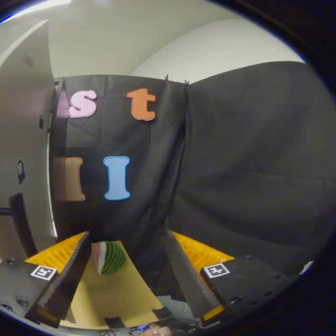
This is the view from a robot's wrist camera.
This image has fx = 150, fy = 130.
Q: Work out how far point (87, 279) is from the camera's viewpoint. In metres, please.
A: About 0.432m from the camera.
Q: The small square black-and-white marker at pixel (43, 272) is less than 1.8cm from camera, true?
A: no
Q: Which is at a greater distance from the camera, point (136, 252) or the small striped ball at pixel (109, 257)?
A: That would be point (136, 252).
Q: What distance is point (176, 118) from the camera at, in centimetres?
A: Maybe 84.0cm.
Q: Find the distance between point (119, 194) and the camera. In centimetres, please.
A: Somewhere near 83.6cm.
